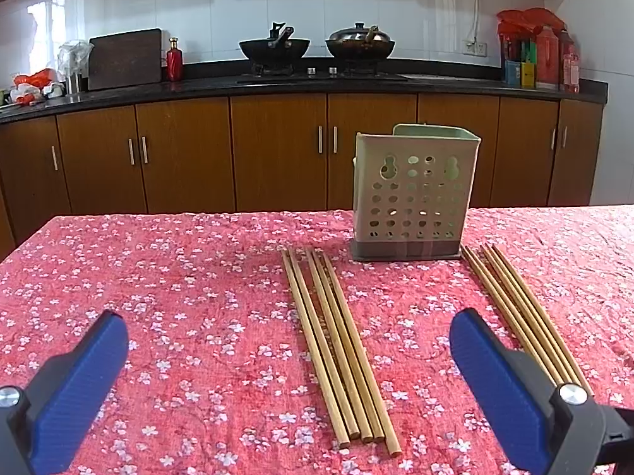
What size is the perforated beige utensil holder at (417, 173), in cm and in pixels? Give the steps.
Real size ≈ 15.2 cm
Opposite edges: (412, 259), (418, 125)
Apparent size = √((418 − 412)² + (259 − 125)²) = 134 px
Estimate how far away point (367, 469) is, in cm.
18.4
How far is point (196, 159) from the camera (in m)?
1.48
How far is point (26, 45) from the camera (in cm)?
172.3
